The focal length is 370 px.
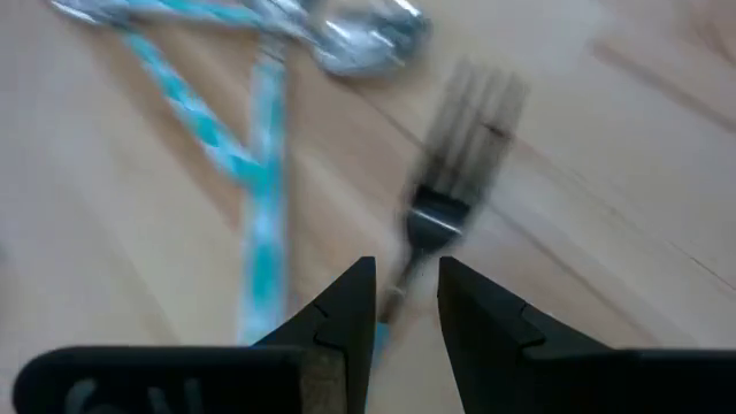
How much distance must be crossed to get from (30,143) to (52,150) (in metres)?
0.015

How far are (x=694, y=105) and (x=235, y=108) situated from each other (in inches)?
7.23

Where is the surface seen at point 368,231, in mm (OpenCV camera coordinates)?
(-2, 9, 142)

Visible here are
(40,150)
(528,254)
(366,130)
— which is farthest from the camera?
(40,150)

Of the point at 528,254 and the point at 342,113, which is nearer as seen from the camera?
the point at 528,254

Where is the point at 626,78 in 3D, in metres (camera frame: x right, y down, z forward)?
(0.097, -0.050, 0.142)

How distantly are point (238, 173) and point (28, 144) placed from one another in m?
0.123

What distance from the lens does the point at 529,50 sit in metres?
0.153

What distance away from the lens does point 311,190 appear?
15.1 centimetres

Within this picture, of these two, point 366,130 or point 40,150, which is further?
point 40,150

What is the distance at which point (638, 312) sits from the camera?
0.393ft

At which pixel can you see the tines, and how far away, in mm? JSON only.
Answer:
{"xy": [477, 109], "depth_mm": 149}

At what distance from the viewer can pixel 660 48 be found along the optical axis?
0.470ft

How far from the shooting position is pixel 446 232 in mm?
134

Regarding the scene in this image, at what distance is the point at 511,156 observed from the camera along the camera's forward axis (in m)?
0.141

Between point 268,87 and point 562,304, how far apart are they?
143 mm

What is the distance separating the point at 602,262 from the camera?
0.126 meters

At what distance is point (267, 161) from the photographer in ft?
0.483
